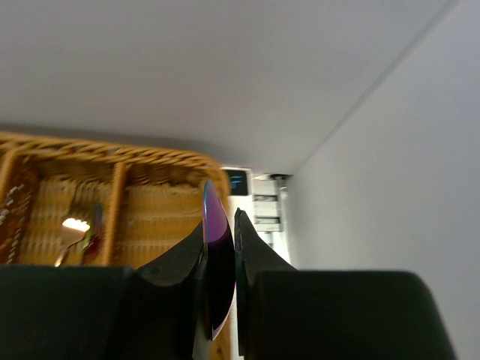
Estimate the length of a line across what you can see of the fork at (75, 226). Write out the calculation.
Real size: about 2.5 cm
Opposite edges: (63, 222), (86, 231)
Apparent size = sqrt((86 - 63)^2 + (231 - 222)^2) = 25 px
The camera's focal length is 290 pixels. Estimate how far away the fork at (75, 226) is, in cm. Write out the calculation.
Depth = focal length * real size / apparent size = 290 * 2.5 / 25 = 29.0 cm
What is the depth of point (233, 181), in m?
0.357
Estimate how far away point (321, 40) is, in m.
0.195
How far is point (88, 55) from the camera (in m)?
0.199
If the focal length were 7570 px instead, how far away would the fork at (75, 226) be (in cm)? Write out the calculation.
Depth = focal length * real size / apparent size = 7570 * 2.5 / 25 = 757.0 cm
